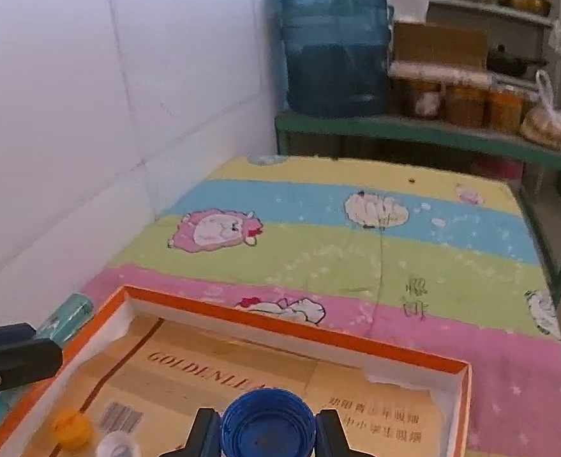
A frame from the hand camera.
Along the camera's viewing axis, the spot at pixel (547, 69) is 58.3 in out.
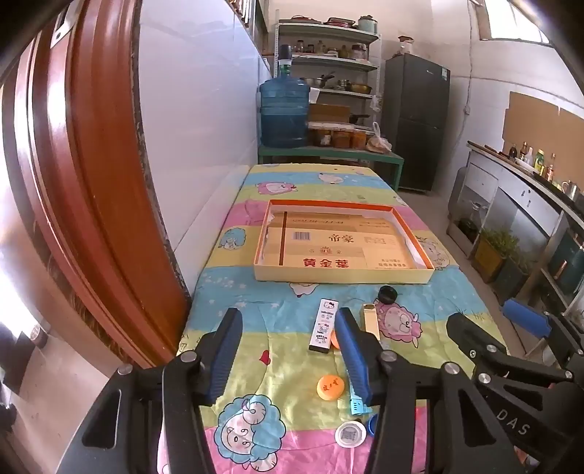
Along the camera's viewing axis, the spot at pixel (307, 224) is 18.5 in out.
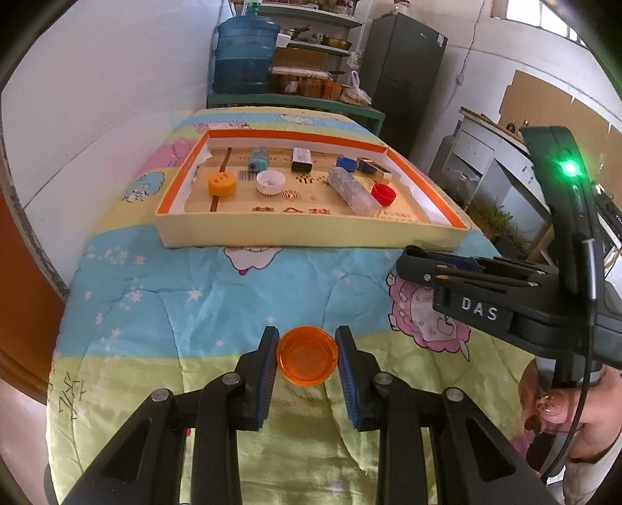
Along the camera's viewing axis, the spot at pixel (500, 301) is 2.9 in out.
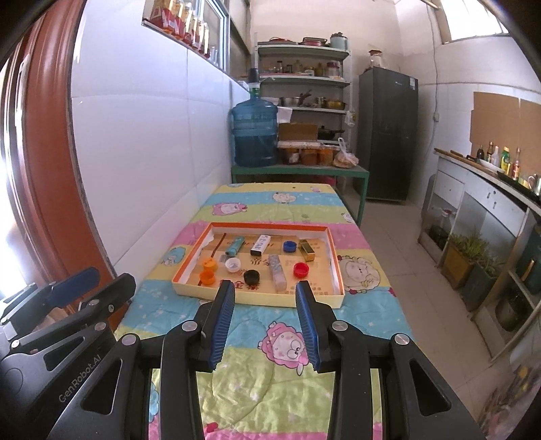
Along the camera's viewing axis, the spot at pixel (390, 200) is 81.1 in out.
